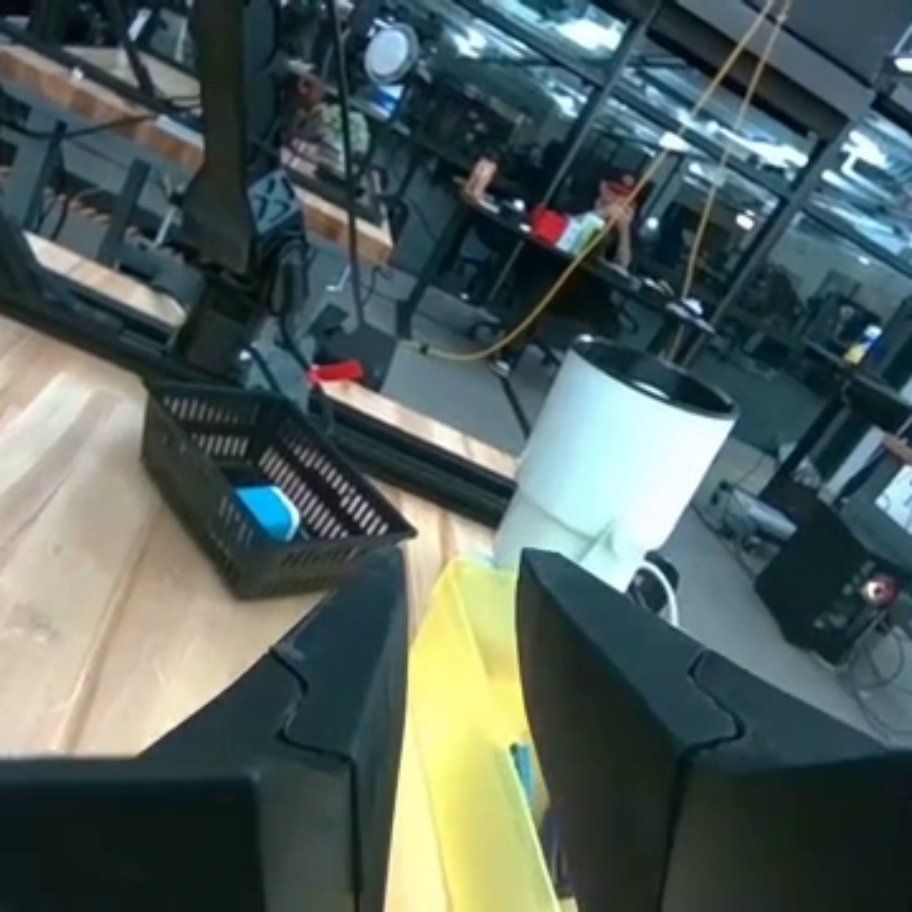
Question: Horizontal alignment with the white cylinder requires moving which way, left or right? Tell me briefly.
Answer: My answer: right.

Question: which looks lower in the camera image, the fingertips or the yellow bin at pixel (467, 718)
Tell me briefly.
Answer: The yellow bin at pixel (467, 718) is lower in the camera image.

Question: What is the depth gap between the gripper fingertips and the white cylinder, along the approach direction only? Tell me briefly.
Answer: The white cylinder: 334 mm.

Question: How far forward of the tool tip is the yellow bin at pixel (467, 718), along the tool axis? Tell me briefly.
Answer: Estimated 209 mm.

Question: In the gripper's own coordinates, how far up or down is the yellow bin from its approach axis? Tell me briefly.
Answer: 184 mm down in the wrist view.

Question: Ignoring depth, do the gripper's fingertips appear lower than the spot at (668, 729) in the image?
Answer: No.

